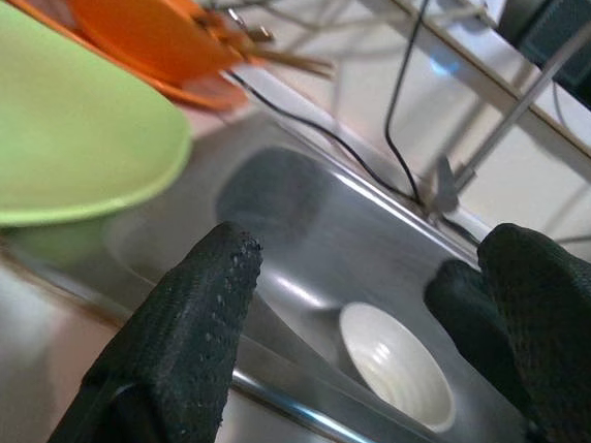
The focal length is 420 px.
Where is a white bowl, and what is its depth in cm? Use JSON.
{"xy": [394, 362], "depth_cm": 50.9}
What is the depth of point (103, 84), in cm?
23.2
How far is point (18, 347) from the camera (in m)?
0.102
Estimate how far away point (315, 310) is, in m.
0.527
